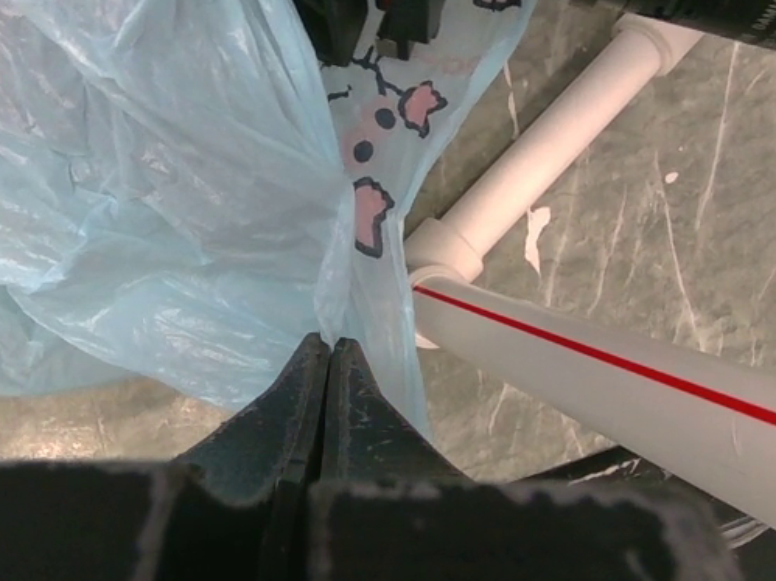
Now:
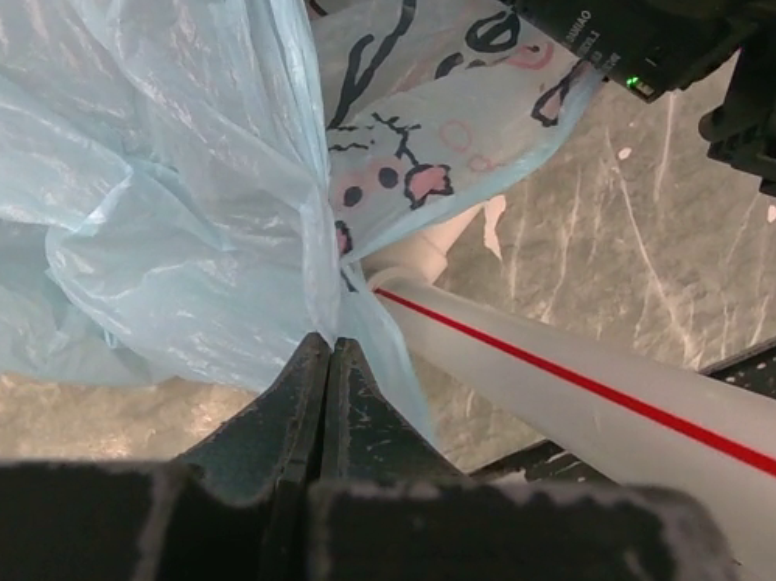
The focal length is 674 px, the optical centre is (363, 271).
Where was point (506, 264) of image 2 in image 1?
[544, 279]
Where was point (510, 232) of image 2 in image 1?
[551, 246]
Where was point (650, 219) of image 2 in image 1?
[690, 247]
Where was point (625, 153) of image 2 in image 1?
[672, 177]
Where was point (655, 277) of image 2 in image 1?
[688, 306]
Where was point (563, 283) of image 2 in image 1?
[598, 304]
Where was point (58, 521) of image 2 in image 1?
on the gripper
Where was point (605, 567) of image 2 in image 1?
on the gripper
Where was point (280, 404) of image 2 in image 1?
on the gripper
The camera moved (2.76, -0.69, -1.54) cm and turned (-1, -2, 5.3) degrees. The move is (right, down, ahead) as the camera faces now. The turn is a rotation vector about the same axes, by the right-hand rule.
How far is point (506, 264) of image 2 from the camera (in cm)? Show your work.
Match in image 1: (544, 279)
Lens distortion: small
Without the rotation = (544, 279) rotated by (1, 2, -5.3) degrees = (569, 249)
Shift in x = 569 - 506 = 63 px
Pixels from centre = 569 - 363 = 206 px
Depth = (focal length * move right - pixels from centre * move ahead) / shift = (674 * 2.76 - 206 * (-1.54)) / 63 = (1860.24 - (-317.24)) / 63 = 2177.48 / 63 = 34.6 cm
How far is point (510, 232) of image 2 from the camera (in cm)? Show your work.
Match in image 1: (551, 246)
Lens distortion: small
Without the rotation = (551, 246) rotated by (1, 2, -5.3) degrees = (573, 215)
Shift in x = 573 - 510 = 63 px
Pixels from centre = 573 - 363 = 210 px
Depth = (focal length * move right - pixels from centre * move ahead) / shift = (674 * 2.76 - 210 * (-1.54)) / 63 = (1860.24 - (-323.4)) / 63 = 2183.64 / 63 = 34.7 cm
